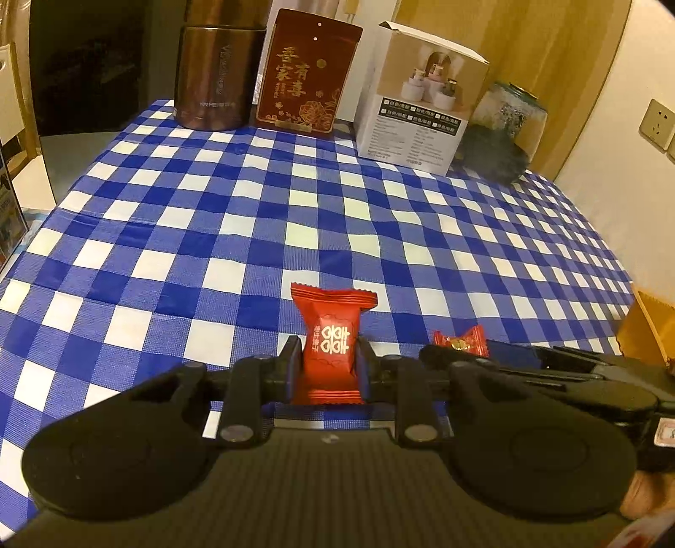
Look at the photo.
> Find the distance between the red foil-wrapped square candy at pixel 331,344 and the camera. I need it in cm. Roughly is fine.
14 cm
> Does the blue-and-white checked worktop at pixel 252,219 fall at a range of less than 59 cm from the camera?
yes
> Which is at less depth: point 227,426 or point 138,101?
point 227,426
> Not the pixel distance, the real one: how far is point 227,426 from the blue-and-white checked worktop at pixel 252,219 in cm? Roughly is fine.
22 cm
> Would you say point 344,130 is behind point 99,304, depth-wise, from the camera's view?
yes
> does point 585,343 sit further than 10 cm away from the lens
yes
> Answer this for the image: point 578,191 closer to the camera than point 308,381?
no
> Could you tell me how far apart the red foil-wrapped square candy at pixel 331,344 and point 308,381 really are in cm? Roughly is fine.
2 cm
